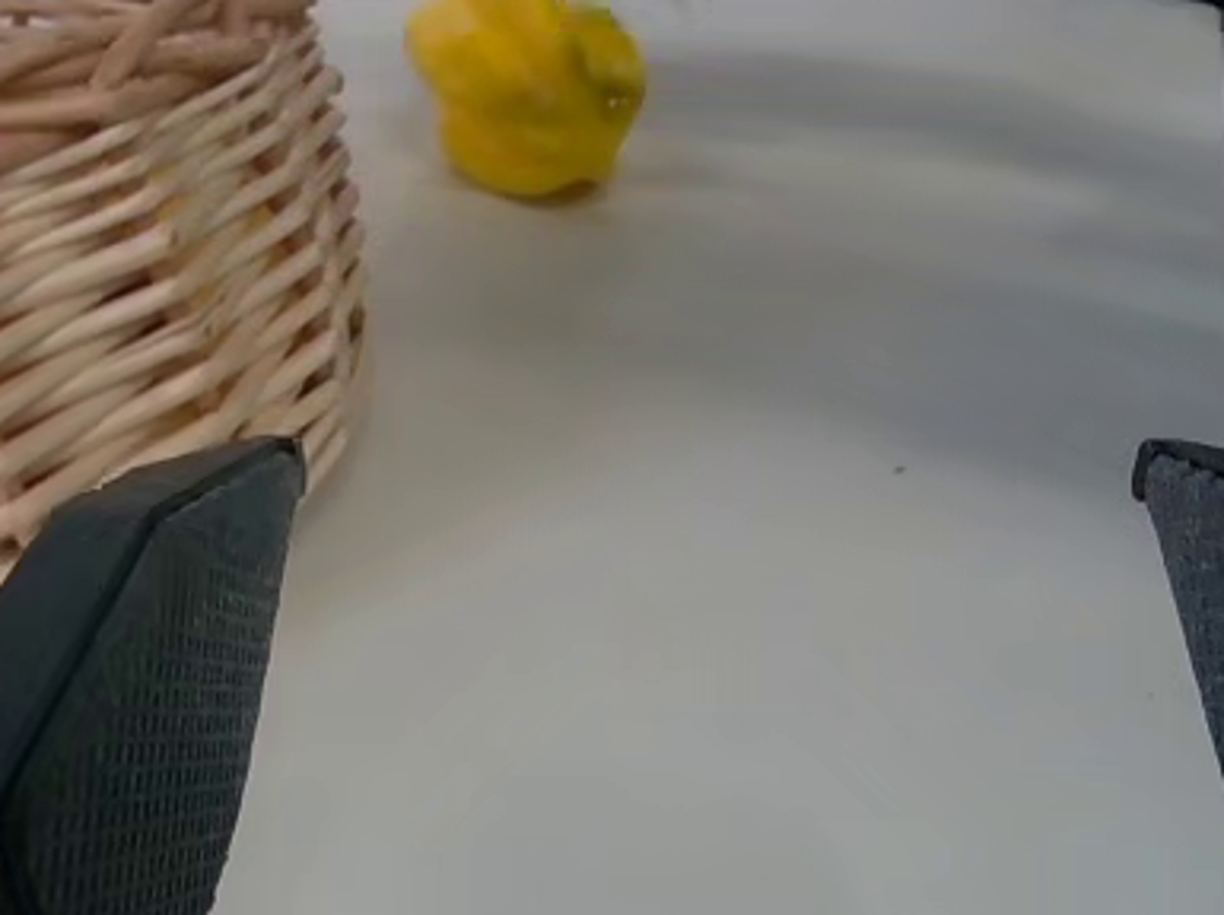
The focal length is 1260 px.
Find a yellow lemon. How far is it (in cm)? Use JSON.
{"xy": [535, 77], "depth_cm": 37.5}
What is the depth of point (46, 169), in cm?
18.1
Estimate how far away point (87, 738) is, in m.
0.066
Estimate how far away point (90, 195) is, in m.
0.188
